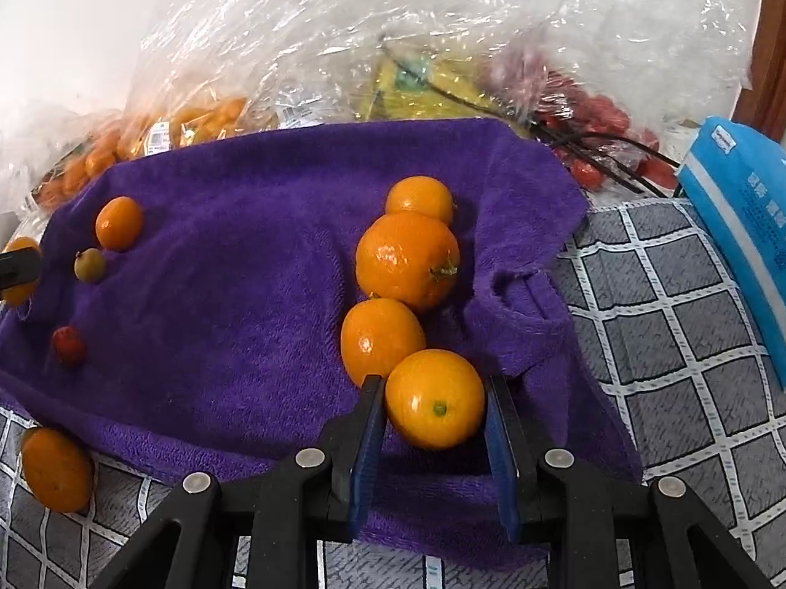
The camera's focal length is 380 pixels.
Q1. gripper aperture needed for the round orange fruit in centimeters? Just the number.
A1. 2.8

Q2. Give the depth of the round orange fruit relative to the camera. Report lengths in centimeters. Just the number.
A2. 10.1

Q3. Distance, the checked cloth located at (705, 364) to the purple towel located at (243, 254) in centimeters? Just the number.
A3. 24.4

